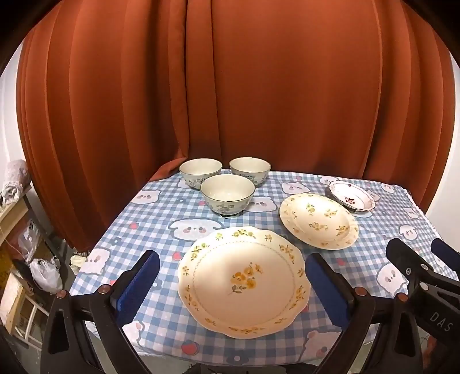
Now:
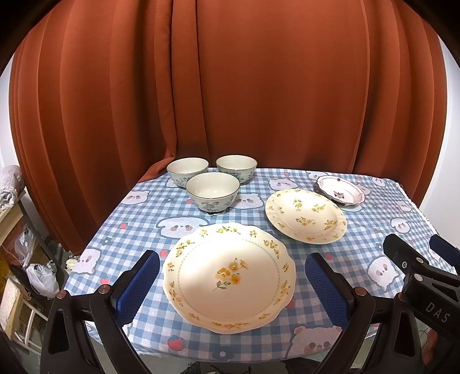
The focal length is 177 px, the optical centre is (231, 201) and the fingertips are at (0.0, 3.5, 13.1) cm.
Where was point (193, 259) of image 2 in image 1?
[208, 263]
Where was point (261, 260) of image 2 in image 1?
[276, 265]
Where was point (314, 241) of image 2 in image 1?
[328, 247]
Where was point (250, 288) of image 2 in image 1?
[265, 292]
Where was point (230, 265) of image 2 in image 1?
[245, 269]
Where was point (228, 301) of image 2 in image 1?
[243, 306]
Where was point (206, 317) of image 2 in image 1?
[222, 321]
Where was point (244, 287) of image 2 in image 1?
[259, 292]
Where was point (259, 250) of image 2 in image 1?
[274, 255]
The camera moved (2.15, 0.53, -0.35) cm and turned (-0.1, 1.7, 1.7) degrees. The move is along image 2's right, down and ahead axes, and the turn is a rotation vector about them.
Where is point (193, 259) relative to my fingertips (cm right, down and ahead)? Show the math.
Same point in image 1: (208, 263)
Lens distortion: small
Without the rotation = (208, 263) rotated by (0.1, -1.7, -1.7) degrees = (205, 264)
Disparity in x = 205 − 193 = 12 px
Pixels from centre = 205 − 231 = -26 px
Depth = (focal length × move right − pixels from centre × move ahead) / disparity = (177 × 2.15 − (-26) × (-0.35)) / 12 = (380.55 − 9.1) / 12 = 371.45 / 12 = 31.0 cm
Right of the camera ≈ -7.1 cm
Down from the camera ≈ 10.9 cm
Offset = (right, down, depth) − fingertips = (-7.1, 10.9, 31.0) − (0.0, 3.5, 13.1) = (-7.1, 7.4, 17.9) cm
Between the fingers? no
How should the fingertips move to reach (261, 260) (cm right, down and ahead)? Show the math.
Same point in image 1: (276, 265)
Lens distortion: too large to triangulate
Estimated depth ≈ 30.7 cm
Right of the camera ≈ 5.4 cm
Down from the camera ≈ 10.9 cm
Offset = (right, down, depth) − fingertips = (5.4, 10.9, 30.7) − (0.0, 3.5, 13.1) = (5.4, 7.4, 17.6) cm
Between the fingers? no
